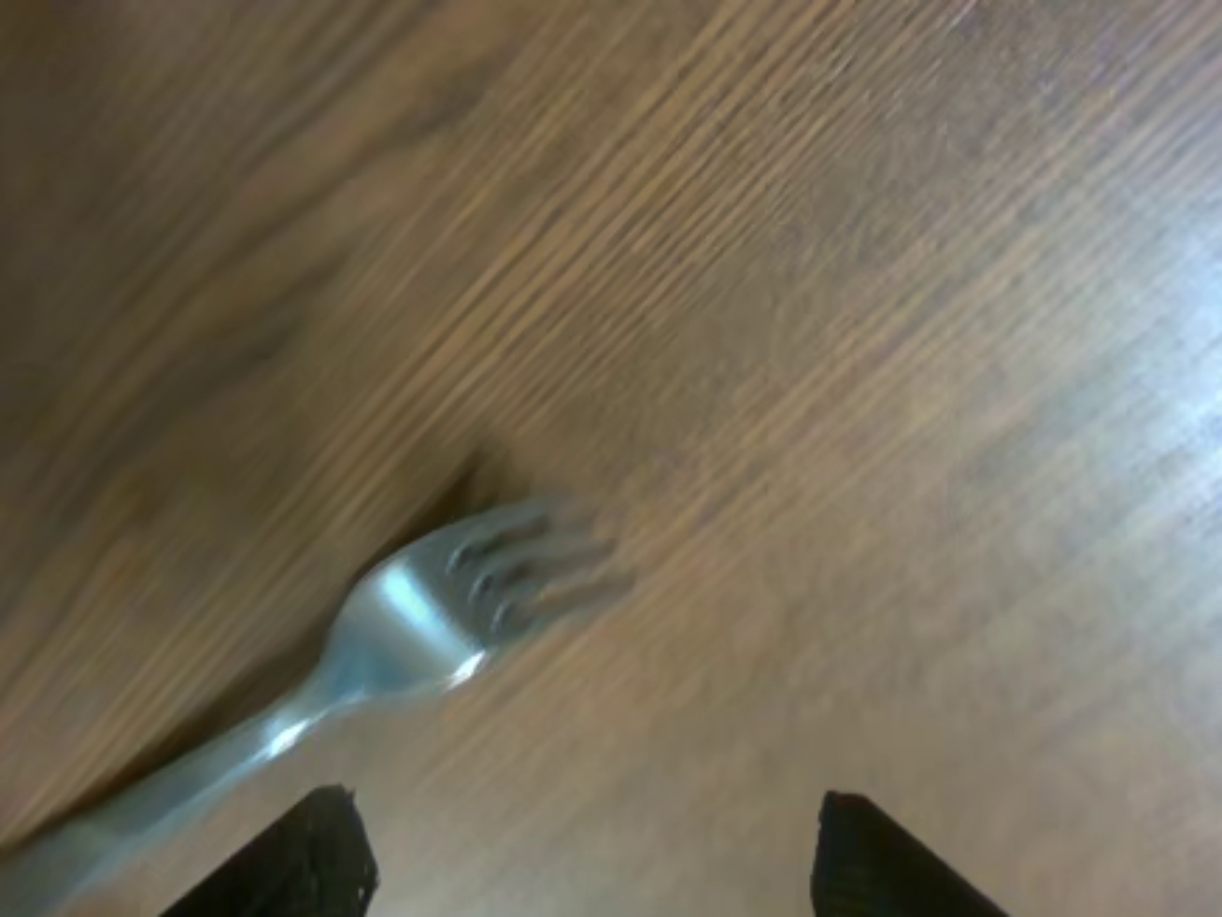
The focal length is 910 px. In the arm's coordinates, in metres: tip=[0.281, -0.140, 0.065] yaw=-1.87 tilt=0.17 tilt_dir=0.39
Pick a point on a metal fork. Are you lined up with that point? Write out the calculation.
Metal fork: at (491, 576)
Spot straight below the gripper: (626, 571)
Error right in the image ≈ -0.025 m
Error up in the image ≈ -0.001 m
Image right, in the arm's axes = (cos(yaw), sin(yaw)) = (cos(-1.87), sin(-1.87)) = (-0.295, -0.956)
Image up, in the arm's axes = (-sin(yaw), cos(yaw)) = (0.956, -0.295)
Move = error right · image right + error up · image up = -0.025 · (-0.295, -0.956) + (-0.001) · (0.956, -0.295) = (0.006, 0.024) m
Goal = tip + move = (0.281, -0.140) + (0.006, 0.024) = (0.287, -0.116) m
Distance to move = √(0.006² + 0.024²) = 0.025 m
Lined up (within 0.02 m)? 0.025 ≥ 0.02, so no
